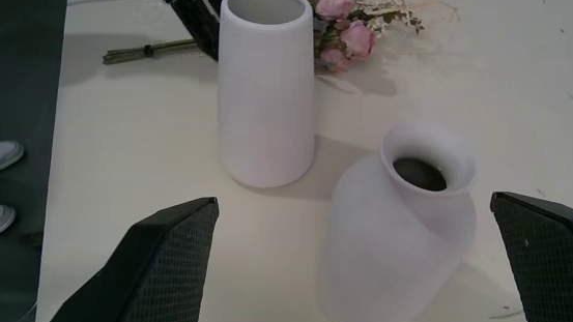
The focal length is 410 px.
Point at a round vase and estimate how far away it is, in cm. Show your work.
Position in the image: (401, 236)
Opposite edges: (331, 219), (470, 244)
Apparent size = sqrt((470 - 331)^2 + (244 - 219)^2) = 141 px
Real size: about 6.9 cm
Distance from the camera = focal length * real size / apparent size = 410 * 6.9 / 141 = 20.1 cm
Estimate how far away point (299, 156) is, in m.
0.306
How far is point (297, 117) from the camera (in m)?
0.280
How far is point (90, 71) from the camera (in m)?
0.387
